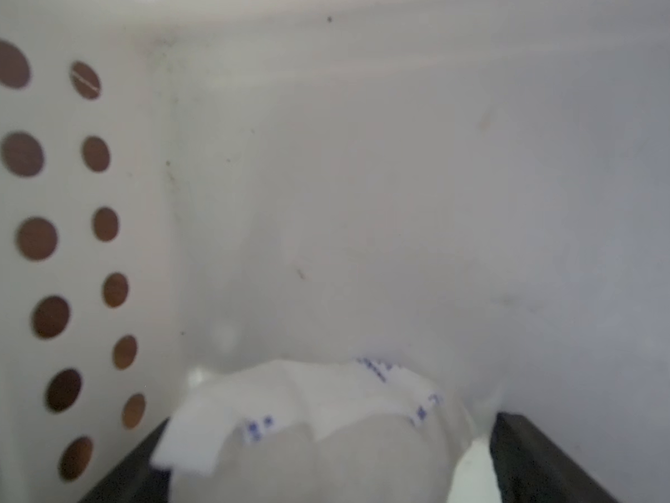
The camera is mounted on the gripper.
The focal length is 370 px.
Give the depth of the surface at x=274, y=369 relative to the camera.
Around 9.7 centimeters.
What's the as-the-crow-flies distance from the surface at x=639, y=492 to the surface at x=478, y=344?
Around 5.3 centimeters.
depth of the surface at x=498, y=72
Around 8.4 centimeters.
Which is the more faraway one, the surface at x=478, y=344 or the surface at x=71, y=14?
The surface at x=478, y=344.
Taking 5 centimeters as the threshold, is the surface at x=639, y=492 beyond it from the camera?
Yes.
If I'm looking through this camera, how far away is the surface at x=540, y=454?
Around 8.2 centimeters.
